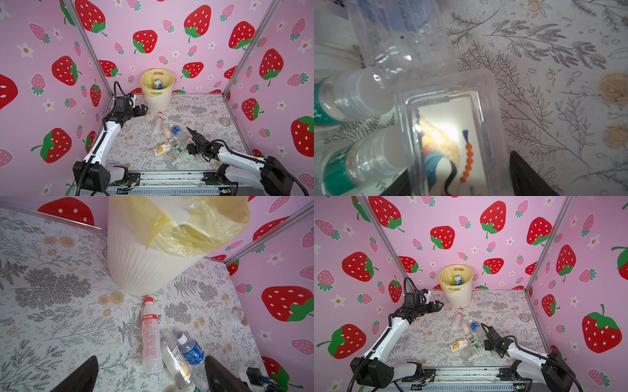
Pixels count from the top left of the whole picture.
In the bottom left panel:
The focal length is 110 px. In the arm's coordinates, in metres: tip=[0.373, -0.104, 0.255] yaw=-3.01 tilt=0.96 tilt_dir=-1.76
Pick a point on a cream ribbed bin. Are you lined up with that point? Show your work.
Cream ribbed bin: at (135, 272)
Going straight down, the gripper lands at: (114, 355)
Error right in the picture ≈ 0.010 m
Error up in the picture ≈ 0.169 m
Picture right, in the arm's axes = (cos(yaw), sin(yaw)) = (cos(-3.01), sin(-3.01)) = (-0.991, -0.131)
Picture up, in the arm's axes = (-sin(yaw), cos(yaw)) = (0.131, -0.991)
Move = error right × picture right + error up × picture up = 0.010 × (-0.991, -0.131) + 0.169 × (0.131, -0.991) = (0.012, -0.169) m
Goal = tip + move = (0.373, -0.104) + (0.012, -0.169) = (0.385, -0.273) m
Distance to move = √(0.012² + (-0.169)²) = 0.169 m
Lined up (within 0.02 m)? 0.169 ≥ 0.02, so no
